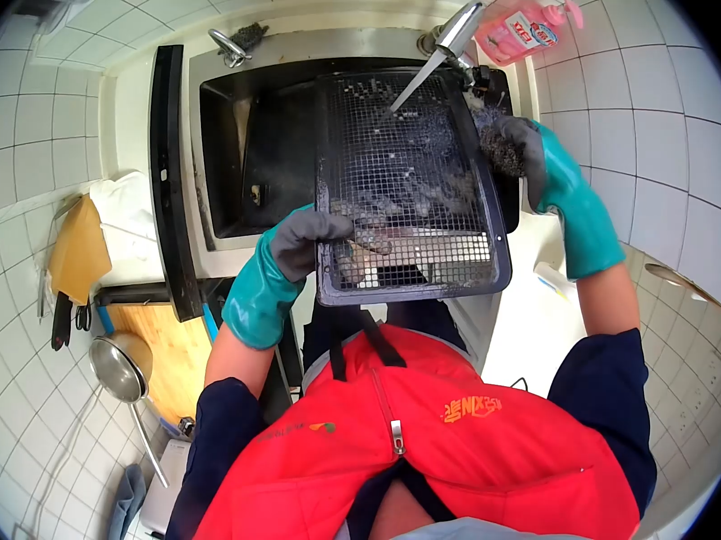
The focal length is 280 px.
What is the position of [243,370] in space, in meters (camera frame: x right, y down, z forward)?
(-0.159, 0.137, 0.339)

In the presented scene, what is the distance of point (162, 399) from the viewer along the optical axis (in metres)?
0.607

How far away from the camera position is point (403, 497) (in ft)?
0.534

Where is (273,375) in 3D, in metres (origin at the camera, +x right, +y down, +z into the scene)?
(-0.363, 0.445, 1.063)

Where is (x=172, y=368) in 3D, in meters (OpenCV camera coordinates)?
(-0.493, 0.259, 0.573)

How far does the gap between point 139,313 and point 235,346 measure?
0.383 metres

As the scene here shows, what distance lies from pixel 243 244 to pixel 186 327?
23.8cm

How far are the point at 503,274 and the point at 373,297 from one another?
0.590 ft

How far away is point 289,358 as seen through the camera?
3.771 ft

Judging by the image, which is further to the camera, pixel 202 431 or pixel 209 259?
pixel 209 259

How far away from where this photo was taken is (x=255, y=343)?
1.155 feet

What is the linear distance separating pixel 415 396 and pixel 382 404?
0.112 ft

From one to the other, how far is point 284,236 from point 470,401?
0.297m

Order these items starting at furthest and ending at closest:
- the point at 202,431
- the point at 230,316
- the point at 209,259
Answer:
the point at 209,259
the point at 230,316
the point at 202,431

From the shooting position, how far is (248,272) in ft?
1.296

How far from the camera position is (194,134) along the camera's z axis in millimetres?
429

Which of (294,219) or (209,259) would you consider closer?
(294,219)

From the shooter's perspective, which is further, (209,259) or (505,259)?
(209,259)

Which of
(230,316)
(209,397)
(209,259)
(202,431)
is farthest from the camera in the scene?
(209,259)

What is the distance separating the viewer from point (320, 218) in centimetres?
35.4

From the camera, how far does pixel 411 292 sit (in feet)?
1.137

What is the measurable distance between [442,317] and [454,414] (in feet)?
1.701

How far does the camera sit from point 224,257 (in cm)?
53.3
